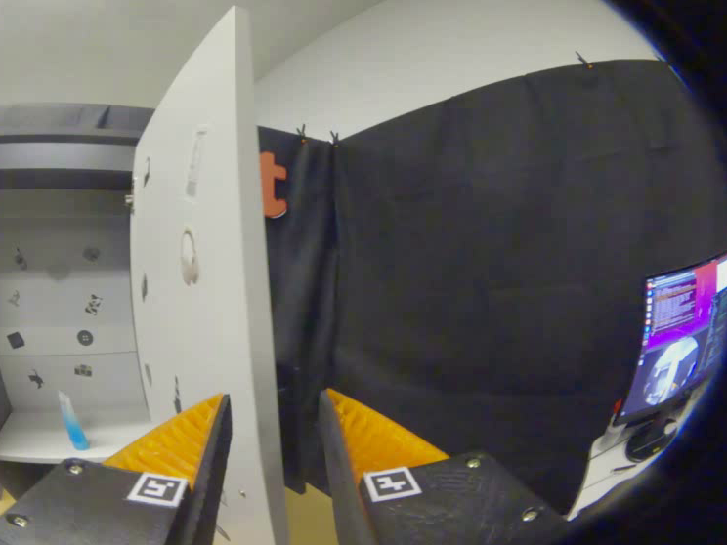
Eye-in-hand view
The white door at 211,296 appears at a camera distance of 0.18 m.
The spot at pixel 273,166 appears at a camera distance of 1.26 m.
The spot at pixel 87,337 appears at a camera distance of 0.53 m.
